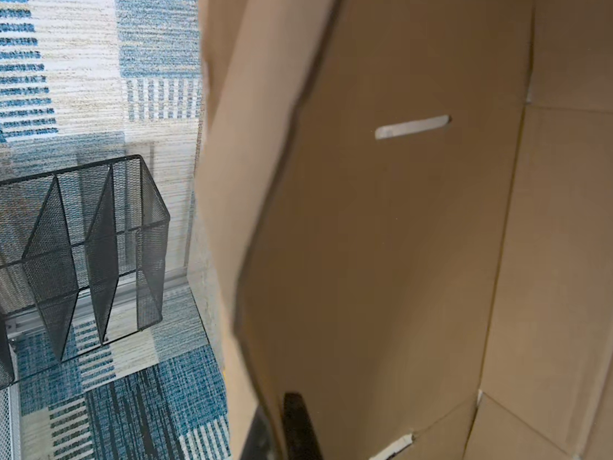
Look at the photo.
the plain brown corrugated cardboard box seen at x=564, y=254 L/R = right
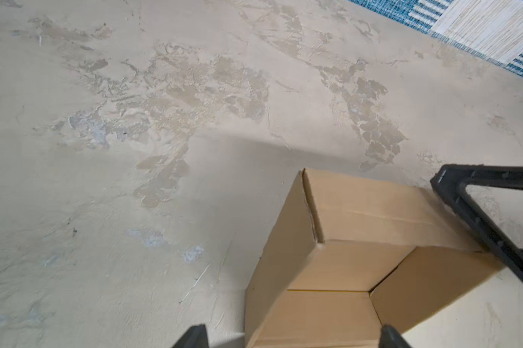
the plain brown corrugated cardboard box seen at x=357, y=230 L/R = right
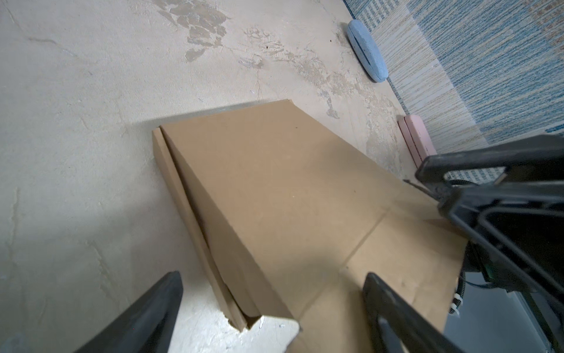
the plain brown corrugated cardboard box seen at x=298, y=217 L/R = right
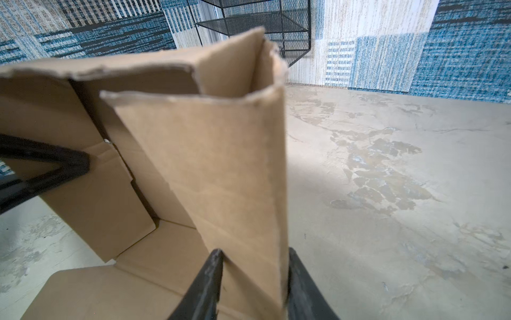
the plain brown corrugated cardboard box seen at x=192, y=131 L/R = left
